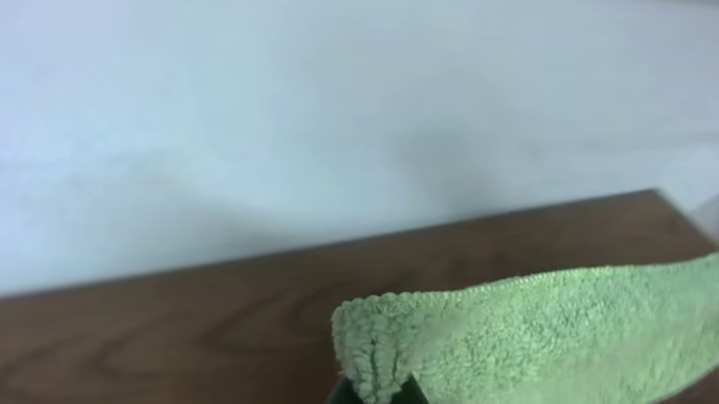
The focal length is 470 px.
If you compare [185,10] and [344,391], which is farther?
[185,10]

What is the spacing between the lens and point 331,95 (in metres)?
0.522

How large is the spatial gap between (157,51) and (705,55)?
2.550ft

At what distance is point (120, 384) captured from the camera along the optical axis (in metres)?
0.461

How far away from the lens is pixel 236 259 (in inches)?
23.84

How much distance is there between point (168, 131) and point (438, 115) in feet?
1.041

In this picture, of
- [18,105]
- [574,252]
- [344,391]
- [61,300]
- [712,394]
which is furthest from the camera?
[574,252]

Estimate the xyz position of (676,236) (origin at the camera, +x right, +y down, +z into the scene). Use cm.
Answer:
(59.1, 6.4, 85.5)

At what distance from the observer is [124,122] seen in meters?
0.459

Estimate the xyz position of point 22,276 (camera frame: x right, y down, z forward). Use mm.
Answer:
(-369, 83, 521)

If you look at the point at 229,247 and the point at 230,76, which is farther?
the point at 229,247

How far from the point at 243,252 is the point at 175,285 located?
97 millimetres

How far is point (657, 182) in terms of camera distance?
3.034 feet

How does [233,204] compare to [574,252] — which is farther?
[574,252]

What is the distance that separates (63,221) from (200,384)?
22.2 cm

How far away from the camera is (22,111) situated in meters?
0.420

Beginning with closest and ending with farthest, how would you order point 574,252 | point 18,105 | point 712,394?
point 18,105, point 712,394, point 574,252

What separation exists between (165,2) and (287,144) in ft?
0.621

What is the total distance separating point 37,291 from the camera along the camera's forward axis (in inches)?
20.46

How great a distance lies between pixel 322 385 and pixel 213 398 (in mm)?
112

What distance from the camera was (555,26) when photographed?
0.576 meters

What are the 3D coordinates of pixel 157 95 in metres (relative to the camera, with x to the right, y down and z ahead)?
(-0.189, -0.100, 0.455)

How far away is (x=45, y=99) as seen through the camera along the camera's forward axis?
42.1cm
